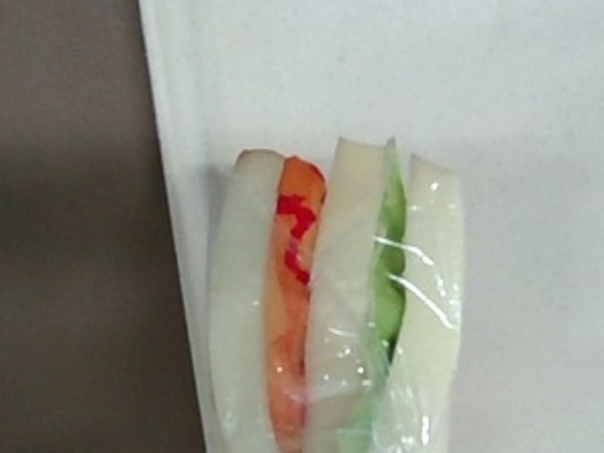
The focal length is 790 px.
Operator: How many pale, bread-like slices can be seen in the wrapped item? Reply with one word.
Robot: Three
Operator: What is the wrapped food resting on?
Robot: It is resting on a plain white surface.
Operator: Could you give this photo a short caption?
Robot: Plastic-wrapped sandwich on white surface
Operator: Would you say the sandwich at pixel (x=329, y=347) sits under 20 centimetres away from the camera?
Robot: Yep
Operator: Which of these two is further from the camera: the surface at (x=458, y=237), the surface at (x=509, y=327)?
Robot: The surface at (x=509, y=327)
